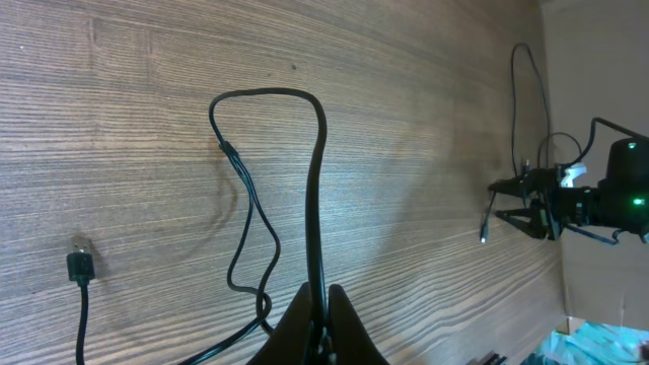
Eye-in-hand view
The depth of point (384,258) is 40.8 cm.
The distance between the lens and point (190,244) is 26.4 cm.
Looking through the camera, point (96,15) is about 23.3 cm away.
